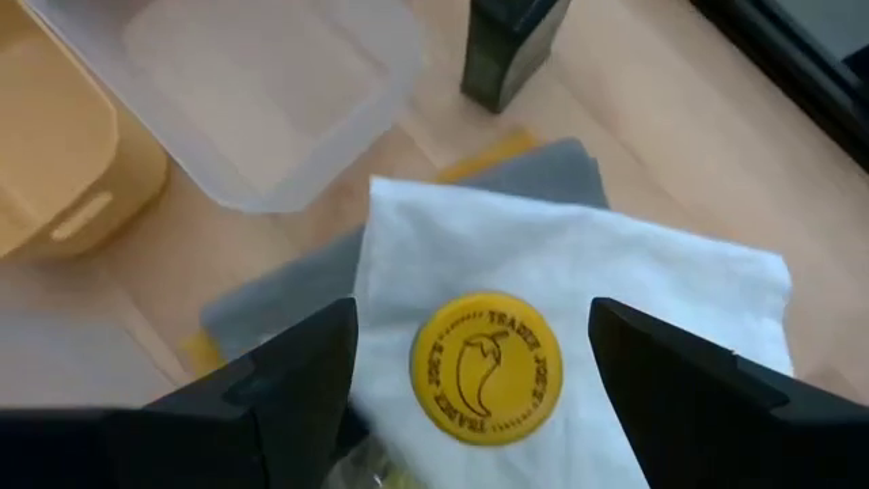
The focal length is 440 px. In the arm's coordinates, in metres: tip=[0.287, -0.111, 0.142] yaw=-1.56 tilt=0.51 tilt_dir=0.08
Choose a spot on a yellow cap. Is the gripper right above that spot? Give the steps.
Yellow cap: at (488, 367)
Going straight down, the gripper lands at: (471, 319)
Offset right in the image ≈ 0.005 m
Offset up in the image ≈ -0.014 m
Image right, in the arm's axes = (cos(yaw), sin(yaw)) = (cos(-1.56), sin(-1.56)) = (0.011, -1.000)
Image up, in the arm's axes = (-sin(yaw), cos(yaw)) = (1.000, 0.011)
Move = offset right * image right + offset up * image up = 0.005 * (0.011, -1.000) + (-0.014) * (1.000, 0.011) = (-0.014, -0.005) m
Goal = tip + move = (0.287, -0.111) + (-0.014, -0.005) = (0.273, -0.116) m
Distance to move = sqrt((-0.014)^2 + (-0.005)^2) = 0.015 m
Lined up (within 0.02 m)? 0.015 < 0.02, so yes
